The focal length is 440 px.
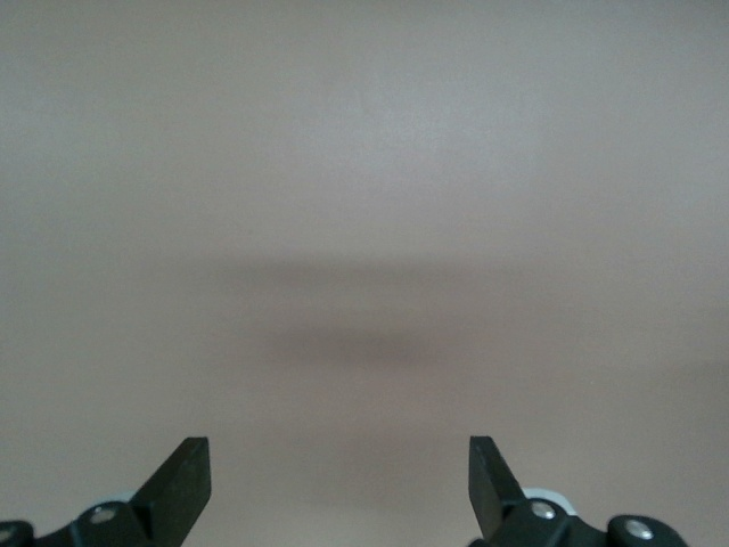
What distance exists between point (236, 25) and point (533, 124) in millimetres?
338

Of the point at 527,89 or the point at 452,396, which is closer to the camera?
the point at 527,89

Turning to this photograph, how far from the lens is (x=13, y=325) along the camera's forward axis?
53.7 centimetres

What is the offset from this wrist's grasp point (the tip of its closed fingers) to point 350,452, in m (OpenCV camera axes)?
(-0.012, 0.159, 0.395)

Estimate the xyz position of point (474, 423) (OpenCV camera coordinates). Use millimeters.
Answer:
(132, 180, 547)

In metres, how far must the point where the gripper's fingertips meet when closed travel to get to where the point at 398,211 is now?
0.367

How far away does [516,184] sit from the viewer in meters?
0.493

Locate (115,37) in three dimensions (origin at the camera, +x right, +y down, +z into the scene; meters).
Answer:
(-0.273, -0.261, 0.473)

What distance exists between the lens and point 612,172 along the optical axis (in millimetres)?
488

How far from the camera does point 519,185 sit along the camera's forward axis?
0.493 m

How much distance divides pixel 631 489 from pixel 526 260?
1.091ft

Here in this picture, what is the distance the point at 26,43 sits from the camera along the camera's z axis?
0.477 meters

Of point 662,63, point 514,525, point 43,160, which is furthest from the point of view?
point 43,160

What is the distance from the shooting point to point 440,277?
514mm

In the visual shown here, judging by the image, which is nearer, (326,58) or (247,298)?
(326,58)

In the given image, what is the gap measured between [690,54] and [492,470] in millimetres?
542

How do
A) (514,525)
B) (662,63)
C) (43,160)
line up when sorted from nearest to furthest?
(514,525) → (662,63) → (43,160)

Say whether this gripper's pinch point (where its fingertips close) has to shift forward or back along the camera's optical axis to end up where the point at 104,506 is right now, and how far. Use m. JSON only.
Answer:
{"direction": "back", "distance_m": 0.058}

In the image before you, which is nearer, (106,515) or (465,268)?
(106,515)

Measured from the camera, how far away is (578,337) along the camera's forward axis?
52.4 cm

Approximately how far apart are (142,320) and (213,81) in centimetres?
29.1

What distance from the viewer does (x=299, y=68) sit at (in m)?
0.475

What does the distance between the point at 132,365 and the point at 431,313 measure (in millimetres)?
373

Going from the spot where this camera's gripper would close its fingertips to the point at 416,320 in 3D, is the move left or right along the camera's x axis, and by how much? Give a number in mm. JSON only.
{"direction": "right", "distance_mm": 68}

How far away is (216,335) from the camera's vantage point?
53.4 cm

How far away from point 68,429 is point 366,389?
38.7 centimetres

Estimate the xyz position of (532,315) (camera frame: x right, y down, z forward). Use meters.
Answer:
(0.194, 0.043, 0.520)
